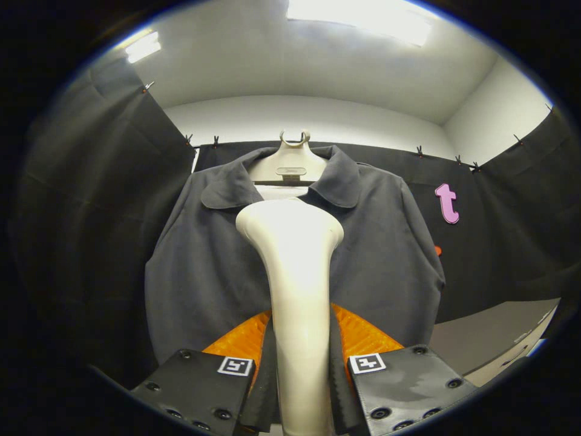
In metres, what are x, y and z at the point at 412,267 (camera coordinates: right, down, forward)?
(0.173, 0.081, 0.236)

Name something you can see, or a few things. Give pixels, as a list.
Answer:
- hanger [291,163]

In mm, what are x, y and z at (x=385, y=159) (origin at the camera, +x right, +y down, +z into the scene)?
(602, -438, 1119)

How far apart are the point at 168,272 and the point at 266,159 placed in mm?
292

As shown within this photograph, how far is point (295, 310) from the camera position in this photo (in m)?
0.105

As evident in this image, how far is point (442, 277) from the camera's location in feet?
0.657

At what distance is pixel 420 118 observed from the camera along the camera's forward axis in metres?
2.007

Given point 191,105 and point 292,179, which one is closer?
point 292,179

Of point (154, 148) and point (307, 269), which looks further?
point (154, 148)

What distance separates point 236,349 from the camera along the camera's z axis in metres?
0.077

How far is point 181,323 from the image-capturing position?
0.678 feet

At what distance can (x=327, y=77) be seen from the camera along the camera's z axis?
5.728ft

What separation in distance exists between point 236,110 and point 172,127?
58.33 inches

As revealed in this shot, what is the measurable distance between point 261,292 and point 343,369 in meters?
0.190

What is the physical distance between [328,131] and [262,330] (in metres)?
2.143

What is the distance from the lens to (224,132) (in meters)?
1.926

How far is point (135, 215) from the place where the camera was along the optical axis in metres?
0.663

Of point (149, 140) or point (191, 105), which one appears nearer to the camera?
point (149, 140)
